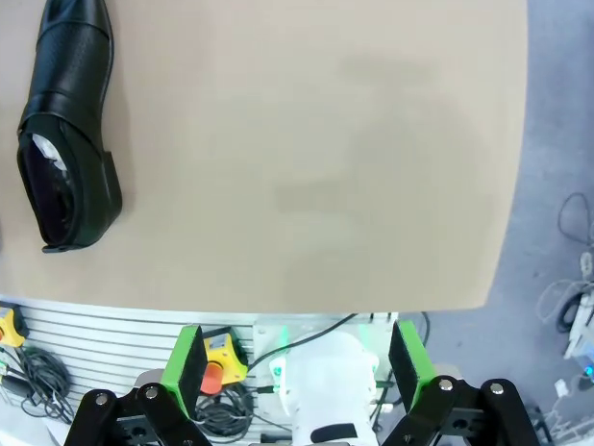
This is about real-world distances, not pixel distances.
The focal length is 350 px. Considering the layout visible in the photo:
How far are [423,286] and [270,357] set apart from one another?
297 millimetres

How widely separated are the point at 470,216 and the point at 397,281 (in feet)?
0.353

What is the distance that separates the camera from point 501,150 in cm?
31.9

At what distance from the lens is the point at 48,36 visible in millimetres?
226

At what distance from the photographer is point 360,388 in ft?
1.522

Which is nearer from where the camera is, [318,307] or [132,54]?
[132,54]

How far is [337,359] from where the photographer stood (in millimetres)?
506

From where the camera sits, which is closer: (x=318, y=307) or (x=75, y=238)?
(x=75, y=238)

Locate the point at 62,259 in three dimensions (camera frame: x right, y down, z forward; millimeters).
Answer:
(-285, 42, 358)

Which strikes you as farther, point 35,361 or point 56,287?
point 35,361

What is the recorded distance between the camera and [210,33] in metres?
0.277

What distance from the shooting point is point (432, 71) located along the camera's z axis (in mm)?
292

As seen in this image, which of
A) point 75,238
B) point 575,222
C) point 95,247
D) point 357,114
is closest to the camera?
point 75,238

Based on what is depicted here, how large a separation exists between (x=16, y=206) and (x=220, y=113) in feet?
0.939

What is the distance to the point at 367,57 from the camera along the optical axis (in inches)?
11.35

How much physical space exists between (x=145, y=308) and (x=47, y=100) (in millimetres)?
262

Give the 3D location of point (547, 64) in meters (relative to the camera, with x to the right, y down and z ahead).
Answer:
(1.022, -0.652, 1.059)

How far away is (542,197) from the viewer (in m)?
1.255

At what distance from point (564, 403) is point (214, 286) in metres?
2.823

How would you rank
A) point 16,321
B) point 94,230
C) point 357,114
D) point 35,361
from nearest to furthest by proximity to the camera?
point 94,230
point 357,114
point 16,321
point 35,361

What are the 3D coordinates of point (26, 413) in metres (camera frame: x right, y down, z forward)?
(-0.768, 0.536, 0.663)

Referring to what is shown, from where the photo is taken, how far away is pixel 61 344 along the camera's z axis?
1.907 feet

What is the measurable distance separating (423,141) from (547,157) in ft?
4.264
